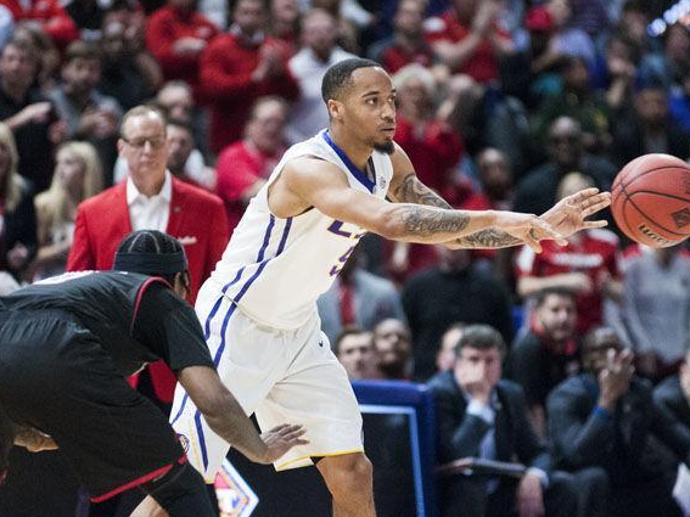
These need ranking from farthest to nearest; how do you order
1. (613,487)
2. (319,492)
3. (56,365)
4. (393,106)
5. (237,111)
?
(237,111) > (613,487) > (319,492) > (393,106) > (56,365)

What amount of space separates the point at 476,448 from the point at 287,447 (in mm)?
4758

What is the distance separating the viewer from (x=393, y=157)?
1214cm

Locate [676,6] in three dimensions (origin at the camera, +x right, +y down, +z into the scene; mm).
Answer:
(3591, -2733, 30218)

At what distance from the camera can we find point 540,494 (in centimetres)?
1511

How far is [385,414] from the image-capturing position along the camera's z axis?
1427cm

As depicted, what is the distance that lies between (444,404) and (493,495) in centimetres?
56

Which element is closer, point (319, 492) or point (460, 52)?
point (319, 492)

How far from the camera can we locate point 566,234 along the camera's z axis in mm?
10566

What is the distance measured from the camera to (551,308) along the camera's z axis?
703 inches

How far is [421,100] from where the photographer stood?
68.7 ft

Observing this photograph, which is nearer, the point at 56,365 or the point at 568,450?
the point at 56,365

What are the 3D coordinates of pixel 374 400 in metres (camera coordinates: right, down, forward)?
(0.15, 0.73, 14.27)

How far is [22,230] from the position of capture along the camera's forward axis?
1698cm

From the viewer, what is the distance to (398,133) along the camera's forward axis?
20.8 metres

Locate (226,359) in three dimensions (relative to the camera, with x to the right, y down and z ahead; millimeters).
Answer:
(-486, 416, 11467)

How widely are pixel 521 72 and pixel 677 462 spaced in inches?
344

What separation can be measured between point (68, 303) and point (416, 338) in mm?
10141

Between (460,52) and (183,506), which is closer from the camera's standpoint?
(183,506)

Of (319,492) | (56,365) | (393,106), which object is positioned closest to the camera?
(56,365)

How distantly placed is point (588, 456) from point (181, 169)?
134 inches

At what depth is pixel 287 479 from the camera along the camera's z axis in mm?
13905

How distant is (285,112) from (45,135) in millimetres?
2257
